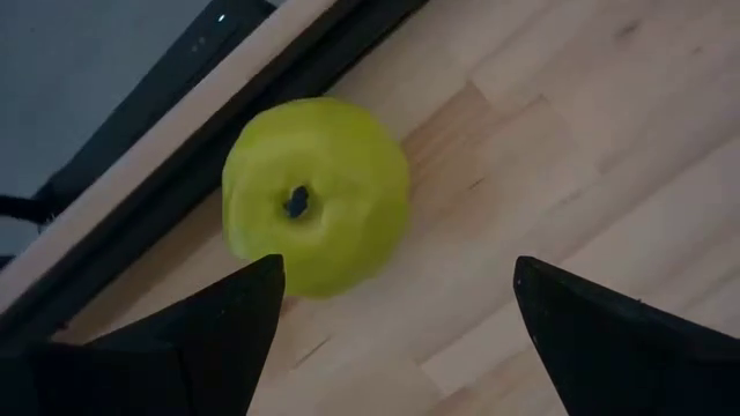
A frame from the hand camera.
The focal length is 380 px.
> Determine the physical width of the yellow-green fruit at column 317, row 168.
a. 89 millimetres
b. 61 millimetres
b
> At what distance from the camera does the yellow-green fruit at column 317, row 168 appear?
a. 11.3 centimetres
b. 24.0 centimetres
a
